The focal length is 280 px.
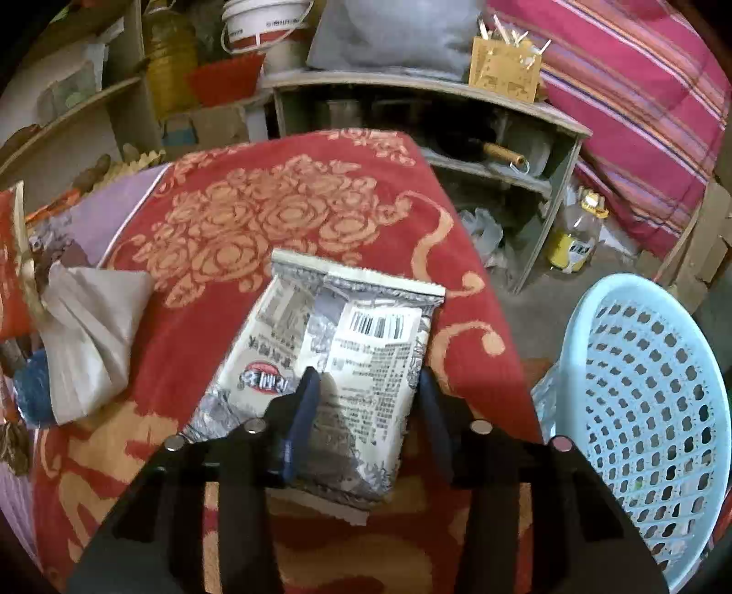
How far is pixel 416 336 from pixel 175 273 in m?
0.171

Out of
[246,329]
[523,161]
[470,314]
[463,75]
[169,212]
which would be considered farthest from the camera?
[463,75]

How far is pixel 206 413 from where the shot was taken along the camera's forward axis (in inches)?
3.86

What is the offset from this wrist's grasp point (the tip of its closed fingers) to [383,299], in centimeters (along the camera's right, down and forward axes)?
(0.7, -3.7, 0.8)

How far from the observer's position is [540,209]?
60.3cm

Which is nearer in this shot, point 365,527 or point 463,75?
point 365,527

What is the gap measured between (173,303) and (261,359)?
0.090 metres

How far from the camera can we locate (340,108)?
618 mm

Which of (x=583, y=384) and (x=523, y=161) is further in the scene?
(x=523, y=161)

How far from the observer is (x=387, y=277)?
13.9 cm

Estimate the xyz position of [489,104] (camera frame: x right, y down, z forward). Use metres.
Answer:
(0.343, -0.548, 0.593)

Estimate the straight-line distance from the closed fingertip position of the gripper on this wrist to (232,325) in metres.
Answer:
0.080

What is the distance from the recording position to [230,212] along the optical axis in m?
0.216

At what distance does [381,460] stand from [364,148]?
1.000 feet

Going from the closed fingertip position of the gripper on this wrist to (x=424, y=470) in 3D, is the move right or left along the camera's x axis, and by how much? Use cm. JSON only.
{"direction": "right", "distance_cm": 2.2}

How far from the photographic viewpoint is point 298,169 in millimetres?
260

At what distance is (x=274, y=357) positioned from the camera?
4.69 inches

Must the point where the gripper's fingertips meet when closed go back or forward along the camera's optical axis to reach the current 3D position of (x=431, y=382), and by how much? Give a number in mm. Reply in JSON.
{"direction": "back", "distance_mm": 25}

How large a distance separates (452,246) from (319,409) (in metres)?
0.130

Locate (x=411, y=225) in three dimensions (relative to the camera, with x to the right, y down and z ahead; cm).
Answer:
(3.1, -5.2, 19.1)

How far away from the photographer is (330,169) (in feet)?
0.837

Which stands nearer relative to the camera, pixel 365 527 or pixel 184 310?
pixel 365 527

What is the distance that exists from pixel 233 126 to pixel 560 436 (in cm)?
70.6

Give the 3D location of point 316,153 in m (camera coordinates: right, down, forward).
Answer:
(-0.057, -0.167, 0.285)

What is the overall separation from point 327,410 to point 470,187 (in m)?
0.935

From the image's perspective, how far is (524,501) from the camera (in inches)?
3.20

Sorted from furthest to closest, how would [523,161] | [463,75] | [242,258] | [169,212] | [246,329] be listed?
[463,75] → [523,161] → [169,212] → [242,258] → [246,329]
